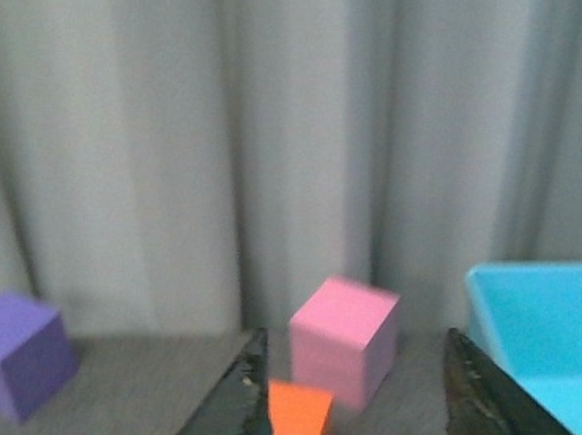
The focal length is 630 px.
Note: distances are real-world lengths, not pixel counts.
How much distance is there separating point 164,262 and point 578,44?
35.5cm

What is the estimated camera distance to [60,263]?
51.6 centimetres

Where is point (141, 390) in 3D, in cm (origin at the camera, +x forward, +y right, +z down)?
(48.1, -11.4, 13.2)

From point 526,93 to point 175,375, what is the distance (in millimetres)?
336

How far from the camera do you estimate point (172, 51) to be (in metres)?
0.413

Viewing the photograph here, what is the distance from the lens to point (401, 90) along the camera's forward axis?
47.5cm

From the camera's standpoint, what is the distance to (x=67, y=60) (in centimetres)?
42.2

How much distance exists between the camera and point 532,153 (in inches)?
19.20

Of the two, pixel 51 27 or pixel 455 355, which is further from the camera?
pixel 51 27

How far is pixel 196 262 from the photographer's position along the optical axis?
19.49 inches

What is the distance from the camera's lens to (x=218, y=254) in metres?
0.501

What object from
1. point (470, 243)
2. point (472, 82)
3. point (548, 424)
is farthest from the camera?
point (470, 243)

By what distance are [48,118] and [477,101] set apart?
1.022 ft

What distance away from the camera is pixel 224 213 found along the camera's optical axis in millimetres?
489

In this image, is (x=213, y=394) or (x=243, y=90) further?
(x=243, y=90)

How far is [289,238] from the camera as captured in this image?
1.670 ft

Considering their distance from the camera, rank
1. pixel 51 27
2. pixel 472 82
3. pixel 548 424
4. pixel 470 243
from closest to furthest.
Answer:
pixel 548 424, pixel 51 27, pixel 472 82, pixel 470 243

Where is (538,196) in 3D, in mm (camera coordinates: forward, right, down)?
(521, 206, -18)

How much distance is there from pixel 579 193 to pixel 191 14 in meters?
0.345

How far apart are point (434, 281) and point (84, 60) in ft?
1.085

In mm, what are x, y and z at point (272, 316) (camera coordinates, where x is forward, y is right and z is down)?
(562, -17, 88)

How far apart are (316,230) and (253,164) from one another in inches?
2.86

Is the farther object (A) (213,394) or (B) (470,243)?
(B) (470,243)
